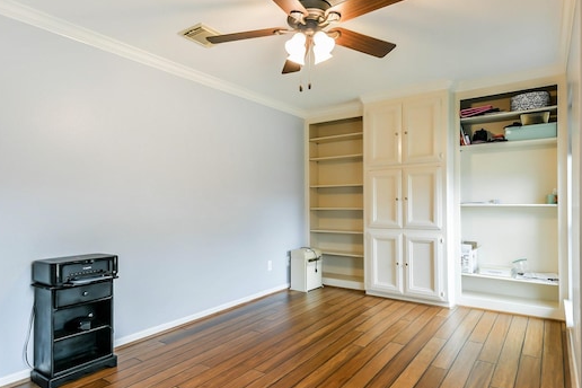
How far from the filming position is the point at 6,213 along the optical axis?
2262 mm

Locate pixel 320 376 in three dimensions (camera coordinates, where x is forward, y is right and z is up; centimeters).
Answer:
(245, 20, -125)

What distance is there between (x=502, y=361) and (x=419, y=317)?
1030mm

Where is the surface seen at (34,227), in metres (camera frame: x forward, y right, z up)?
(2.39, -1.77, -0.23)

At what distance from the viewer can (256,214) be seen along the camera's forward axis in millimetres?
4370

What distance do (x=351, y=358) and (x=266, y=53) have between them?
259 centimetres

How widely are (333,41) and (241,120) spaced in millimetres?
2045

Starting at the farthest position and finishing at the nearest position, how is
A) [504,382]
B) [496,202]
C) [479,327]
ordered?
[496,202], [479,327], [504,382]

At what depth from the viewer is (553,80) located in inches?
146

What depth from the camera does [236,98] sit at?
4.12m

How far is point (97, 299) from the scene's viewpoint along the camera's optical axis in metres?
2.47

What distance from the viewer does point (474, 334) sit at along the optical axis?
128 inches

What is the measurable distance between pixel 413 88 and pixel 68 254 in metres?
3.78

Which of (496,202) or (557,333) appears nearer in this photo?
(557,333)

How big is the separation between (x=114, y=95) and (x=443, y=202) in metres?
3.45

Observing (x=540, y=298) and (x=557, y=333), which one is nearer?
(x=557, y=333)

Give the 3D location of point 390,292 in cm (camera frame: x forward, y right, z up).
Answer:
(437, 120, -119)

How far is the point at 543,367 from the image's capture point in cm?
262

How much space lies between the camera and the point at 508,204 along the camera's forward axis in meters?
3.91

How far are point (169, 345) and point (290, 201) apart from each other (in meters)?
2.56

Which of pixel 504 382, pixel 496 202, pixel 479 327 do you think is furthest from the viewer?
pixel 496 202

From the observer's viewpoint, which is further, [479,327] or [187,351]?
[479,327]

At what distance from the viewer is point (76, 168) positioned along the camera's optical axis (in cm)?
264
